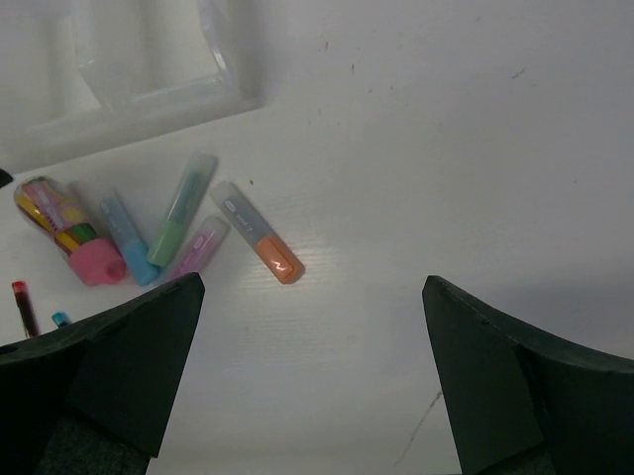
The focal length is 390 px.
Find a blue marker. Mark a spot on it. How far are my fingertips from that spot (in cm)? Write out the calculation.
Where the fingertips would meet: at (310, 284), depth ≈ 14.9 cm
Blue marker: at (131, 244), depth ≈ 38.1 cm
Forward = object depth - fingertip depth = 38.1 - 14.9 = 23.2 cm
Right of the fingertips ≈ -18.6 cm
Down from the fingertips ≈ -0.9 cm
Distance = sqrt(forward^2 + right^2 + down^2) = sqrt(23.2^2 + (-18.6)^2 + (-0.9)^2) = 29.7 cm
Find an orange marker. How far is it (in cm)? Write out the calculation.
Position in the image: (282, 262)
Edge pixels: (216, 185), (296, 279)
Apparent span = sqrt((296 - 216)^2 + (279 - 185)^2) = 123 px
True span ≈ 12.0 cm
Depth = focal length * true span / apparent span = 390 * 12.0 / 123 = 38.0 cm
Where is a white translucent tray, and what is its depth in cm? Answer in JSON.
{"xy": [102, 74], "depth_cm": 34.2}
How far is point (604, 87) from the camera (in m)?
0.323
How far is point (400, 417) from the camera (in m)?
0.330
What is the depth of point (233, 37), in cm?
39.6
